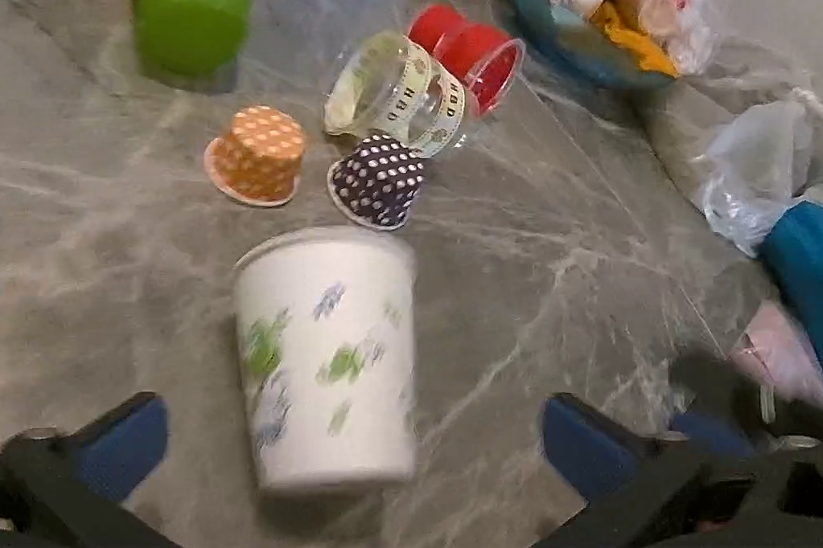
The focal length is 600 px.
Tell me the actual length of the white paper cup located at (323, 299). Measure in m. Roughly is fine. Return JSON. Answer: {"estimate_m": 0.08}
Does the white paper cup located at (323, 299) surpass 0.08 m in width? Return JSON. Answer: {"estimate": false}
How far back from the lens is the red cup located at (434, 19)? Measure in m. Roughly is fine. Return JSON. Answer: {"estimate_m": 0.40}
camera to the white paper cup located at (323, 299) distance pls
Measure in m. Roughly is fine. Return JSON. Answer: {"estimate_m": 0.19}
